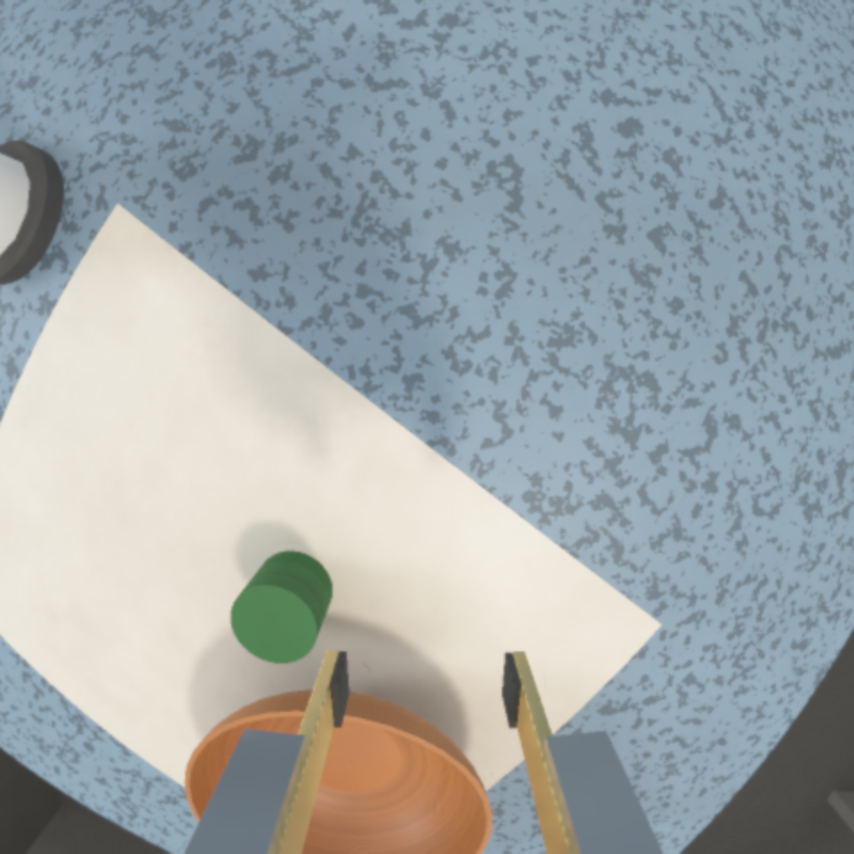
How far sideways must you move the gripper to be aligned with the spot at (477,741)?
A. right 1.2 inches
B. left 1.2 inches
A
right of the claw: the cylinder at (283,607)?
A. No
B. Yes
A
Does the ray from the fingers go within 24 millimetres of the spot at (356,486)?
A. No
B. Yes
A
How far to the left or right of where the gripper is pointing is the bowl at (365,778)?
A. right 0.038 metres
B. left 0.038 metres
B
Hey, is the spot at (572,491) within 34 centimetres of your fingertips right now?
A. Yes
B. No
A
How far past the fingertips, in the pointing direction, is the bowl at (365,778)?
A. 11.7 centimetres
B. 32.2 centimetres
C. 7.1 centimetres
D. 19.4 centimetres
A
